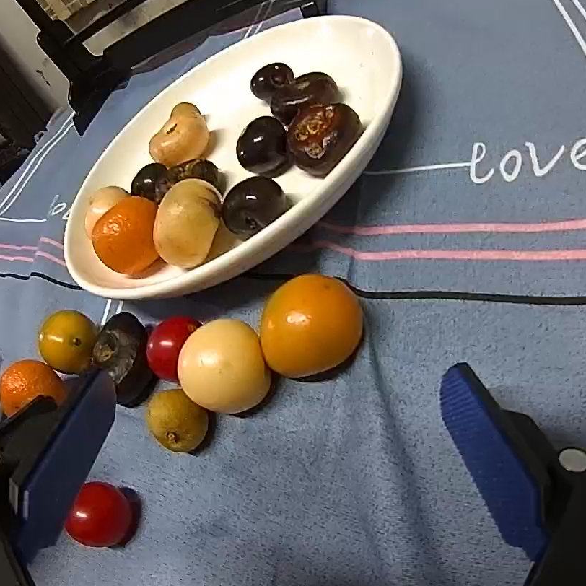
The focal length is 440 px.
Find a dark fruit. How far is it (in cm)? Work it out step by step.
Pixel: (256, 199)
Endpoints: (224, 223), (279, 186)
Span in the image = √((279 − 224)² + (223 − 186)²) = 66 px
Actual span ≈ 3.3 cm
Distance = focal length × actual span / span in the image = 440 × 3.3 / 66 = 22.0 cm
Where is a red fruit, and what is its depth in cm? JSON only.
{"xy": [172, 333], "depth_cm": 19.4}
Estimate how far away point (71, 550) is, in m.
0.17
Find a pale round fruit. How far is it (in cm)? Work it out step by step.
Pixel: (224, 375)
Endpoints: (207, 323), (235, 412)
Span in the image = √((235 − 207)² + (412 − 323)²) = 93 px
Actual span ≈ 3.7 cm
Distance = focal length × actual span / span in the image = 440 × 3.7 / 93 = 17.5 cm
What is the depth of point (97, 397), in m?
0.10
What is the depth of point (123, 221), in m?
0.24
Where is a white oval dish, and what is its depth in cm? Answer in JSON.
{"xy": [352, 49], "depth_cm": 27.5}
